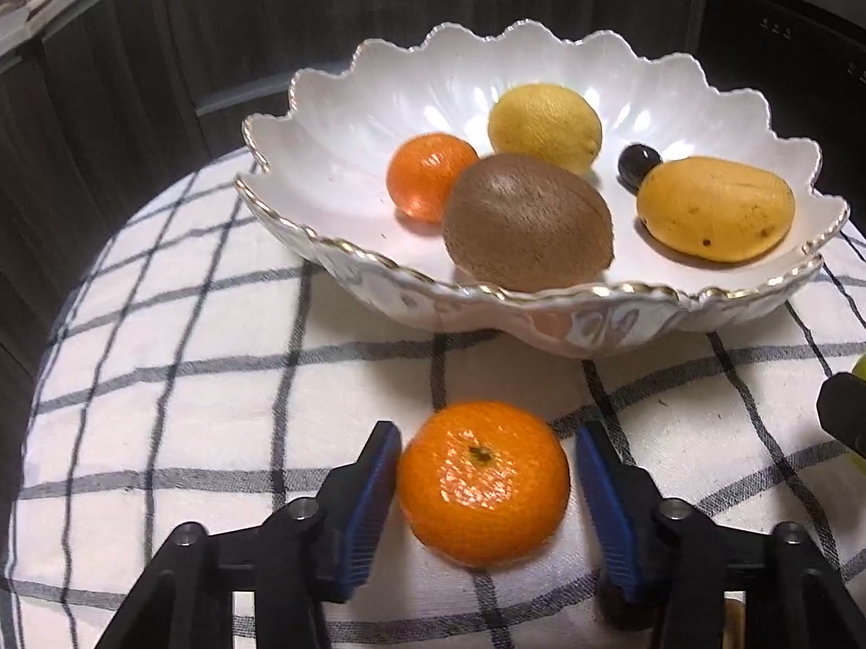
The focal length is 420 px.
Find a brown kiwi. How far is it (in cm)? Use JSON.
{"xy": [524, 224], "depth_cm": 13.3}
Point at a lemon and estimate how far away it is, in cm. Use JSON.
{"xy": [543, 120], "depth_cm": 17.8}
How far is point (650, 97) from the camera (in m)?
0.24
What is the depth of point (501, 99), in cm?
19.2
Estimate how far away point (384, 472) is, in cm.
9.9
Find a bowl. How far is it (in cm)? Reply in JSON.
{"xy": [315, 190], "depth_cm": 17.6}
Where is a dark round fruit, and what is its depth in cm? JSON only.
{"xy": [640, 160], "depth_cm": 20.2}
